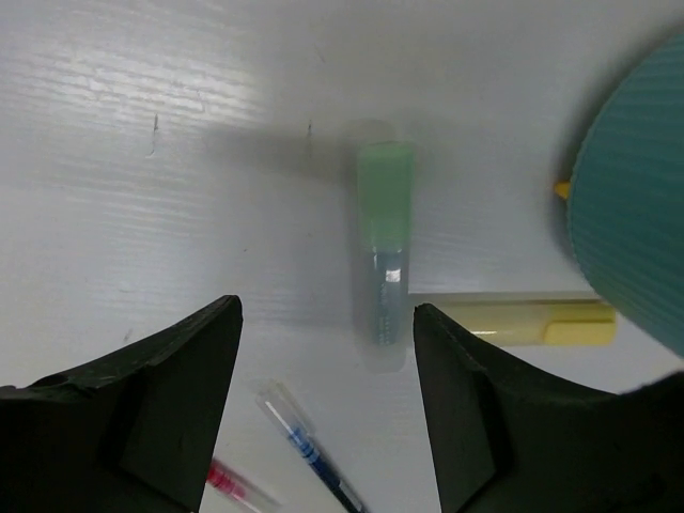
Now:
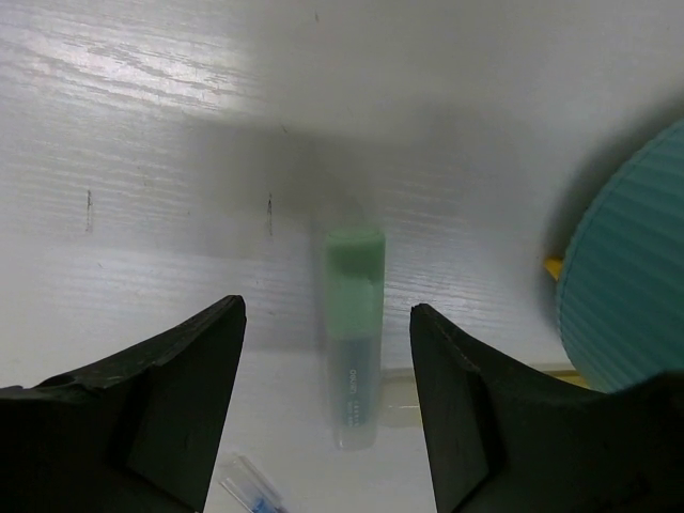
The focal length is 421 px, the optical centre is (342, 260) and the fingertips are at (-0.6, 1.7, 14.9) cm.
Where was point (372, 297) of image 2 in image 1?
[401, 209]
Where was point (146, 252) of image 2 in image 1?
[202, 174]
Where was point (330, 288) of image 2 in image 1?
[363, 200]
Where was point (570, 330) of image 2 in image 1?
[584, 254]
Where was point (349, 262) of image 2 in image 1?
[380, 175]
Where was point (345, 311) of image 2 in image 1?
[377, 224]
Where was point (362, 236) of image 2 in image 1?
[392, 150]
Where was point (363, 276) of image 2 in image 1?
[393, 188]
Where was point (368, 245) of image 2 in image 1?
[397, 157]
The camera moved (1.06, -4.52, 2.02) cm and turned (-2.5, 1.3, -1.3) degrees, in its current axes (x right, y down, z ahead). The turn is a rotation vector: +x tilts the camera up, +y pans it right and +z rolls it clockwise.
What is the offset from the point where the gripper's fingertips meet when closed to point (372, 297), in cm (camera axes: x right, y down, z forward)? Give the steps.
Same point in image 1: (401, 209)
Lens distortion: small
Without the rotation = (401, 209) rotated by (2.5, -1.3, 1.3) degrees = (393, 192)
Disparity in y = 192 - 297 = -105 px
Pixels from centre = 192 - 260 = -68 px
Depth = (focal length × move down - pixels from centre × move ahead) / disparity = (421 × (-4.52) - (-68) × 2.02) / (-105) = (-1902.92 - (-137.36)) / (-105) = -1765.56 / (-105) = 16.8 cm
Right of the camera = (x - centre x) × depth / focal length = (372 - 342) × 16.8 / 421 = 1.2 cm
Down from the camera = (y - centre y) × depth / focal length = (297 - 260) × 16.8 / 421 = 1.5 cm
From the fingertips = (right, down, depth) - fingertips = (1.2, 1.5, 16.8) - (-0.6, 1.7, 14.9) = (1.8, -0.2, 1.9) cm
Is that point where the fingertips would close? maybe
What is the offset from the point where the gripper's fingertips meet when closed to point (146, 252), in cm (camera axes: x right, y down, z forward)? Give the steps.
Same point in image 1: (202, 174)
Lens distortion: small
Without the rotation = (202, 174) rotated by (2.5, -1.3, 1.3) degrees = (192, 151)
Disparity in y = 151 - 252 = -101 px
Pixels from centre = 151 - 260 = -109 px
Depth = (focal length × move down - pixels from centre × move ahead) / disparity = (421 × (-4.52) - (-109) × 2.02) / (-101) = (-1902.92 - (-220.18)) / (-101) = -1682.74 / (-101) = 16.7 cm
Right of the camera = (x - centre x) × depth / focal length = (146 - 342) × 16.7 / 421 = -7.8 cm
Down from the camera = (y - centre y) × depth / focal length = (252 - 260) × 16.7 / 421 = -0.3 cm
From the fingertips = (right, down, depth) - fingertips = (-7.8, -0.3, 16.7) - (-0.6, 1.7, 14.9) = (-7.2, -2.0, 1.8) cm
Is that point where the fingertips would close? no
